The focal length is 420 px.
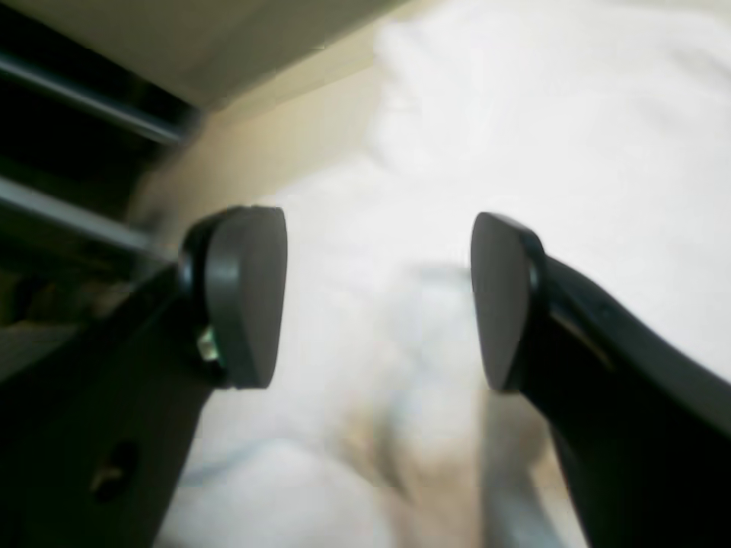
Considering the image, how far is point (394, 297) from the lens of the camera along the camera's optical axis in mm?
301

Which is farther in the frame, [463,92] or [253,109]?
[253,109]

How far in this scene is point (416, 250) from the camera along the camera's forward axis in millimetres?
301

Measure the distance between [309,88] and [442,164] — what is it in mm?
294

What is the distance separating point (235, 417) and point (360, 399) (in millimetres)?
177

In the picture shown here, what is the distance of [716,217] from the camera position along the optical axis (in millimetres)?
175

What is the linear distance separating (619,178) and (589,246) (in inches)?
1.52

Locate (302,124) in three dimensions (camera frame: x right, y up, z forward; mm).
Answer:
(-76, 183, 512)

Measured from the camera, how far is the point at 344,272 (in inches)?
13.94

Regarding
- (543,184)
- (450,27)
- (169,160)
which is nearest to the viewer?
(543,184)

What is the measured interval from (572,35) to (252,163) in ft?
1.459

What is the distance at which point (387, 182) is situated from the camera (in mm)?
351

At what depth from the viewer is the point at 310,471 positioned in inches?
12.15

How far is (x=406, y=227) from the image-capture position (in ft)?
1.036

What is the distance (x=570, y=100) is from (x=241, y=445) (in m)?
0.379

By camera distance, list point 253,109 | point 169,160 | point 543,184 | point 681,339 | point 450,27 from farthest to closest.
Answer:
point 169,160
point 253,109
point 450,27
point 543,184
point 681,339

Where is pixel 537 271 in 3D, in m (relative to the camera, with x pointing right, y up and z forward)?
(0.033, 0.001, 0.080)

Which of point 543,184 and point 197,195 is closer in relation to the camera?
point 543,184

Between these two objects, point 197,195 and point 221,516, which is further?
point 197,195

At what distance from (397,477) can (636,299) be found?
0.549 feet

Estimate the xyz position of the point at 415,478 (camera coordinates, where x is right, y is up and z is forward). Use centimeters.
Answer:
(2.9, -12.0, 24.4)

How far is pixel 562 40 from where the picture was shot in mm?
266

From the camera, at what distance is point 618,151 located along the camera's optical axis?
0.215 metres
